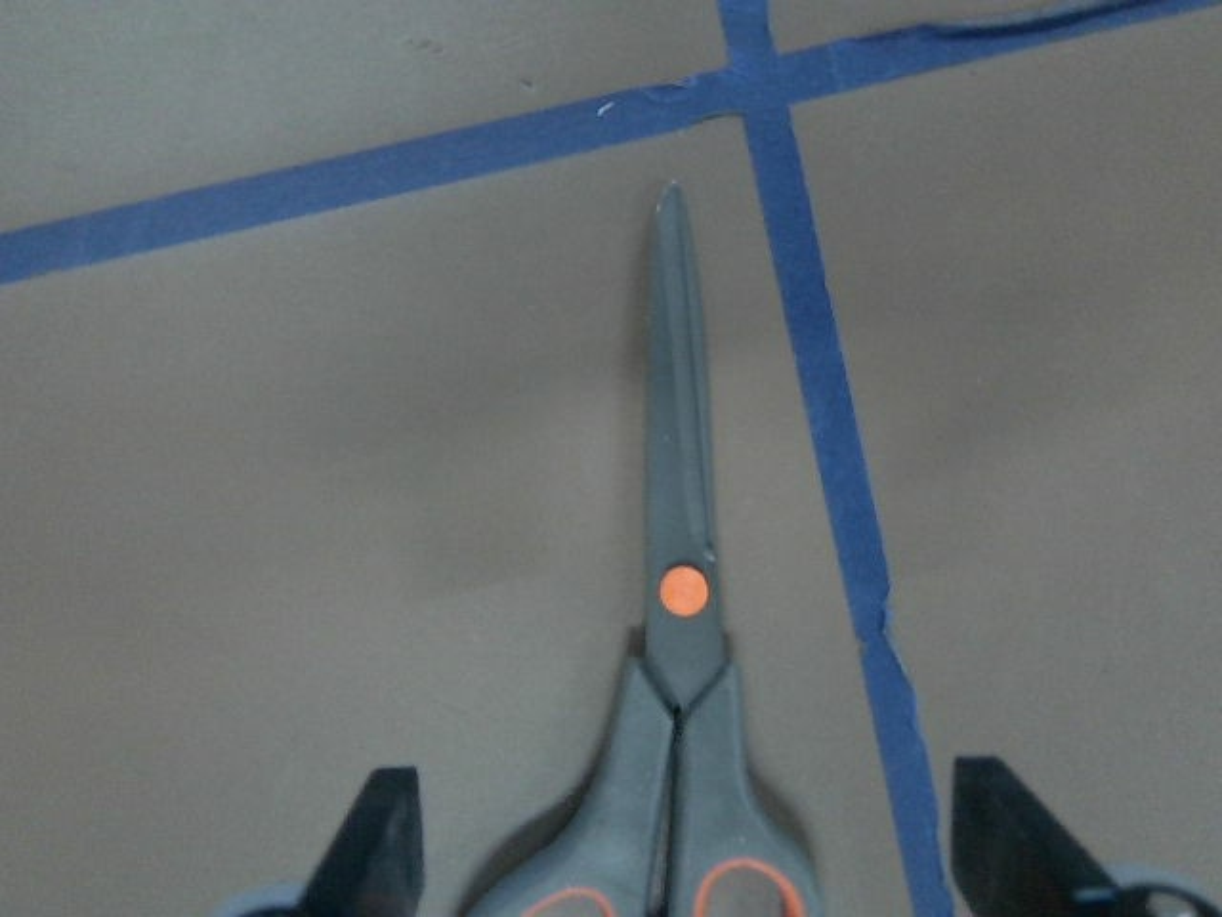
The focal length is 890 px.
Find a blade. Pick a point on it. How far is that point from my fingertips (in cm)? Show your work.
Where the fingertips would meet: at (680, 781), depth ~ 16.0 cm
Blade: at (684, 644), depth ~ 18.4 cm
Ahead = object depth - fingertip depth = 18.4 - 16.0 = 2.4 cm
Right of the fingertips ~ 0.3 cm
Down from the fingertips ~ -2.0 cm
Distance = sqrt(ahead**2 + right**2 + down**2) = sqrt(2.4**2 + 0.3**2 + (-2.0)**2) = 3.1 cm
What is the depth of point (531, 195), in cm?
18.1
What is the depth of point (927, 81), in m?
0.181
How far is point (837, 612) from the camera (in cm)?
18.9
